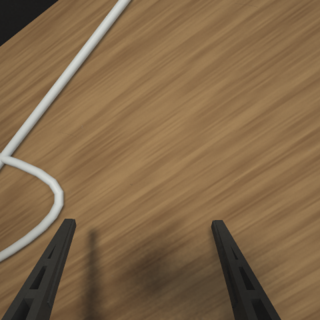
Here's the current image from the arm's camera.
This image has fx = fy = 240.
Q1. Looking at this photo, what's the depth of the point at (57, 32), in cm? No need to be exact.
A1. 18 cm or so.

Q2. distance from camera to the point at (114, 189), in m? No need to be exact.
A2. 0.17 m from the camera.

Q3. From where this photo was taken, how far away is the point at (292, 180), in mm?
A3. Its depth is about 156 mm.

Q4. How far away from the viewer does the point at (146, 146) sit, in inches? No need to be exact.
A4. Its depth is about 7 in.

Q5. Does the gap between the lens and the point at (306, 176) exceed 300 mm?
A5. No

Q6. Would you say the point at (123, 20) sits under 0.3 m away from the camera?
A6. Yes

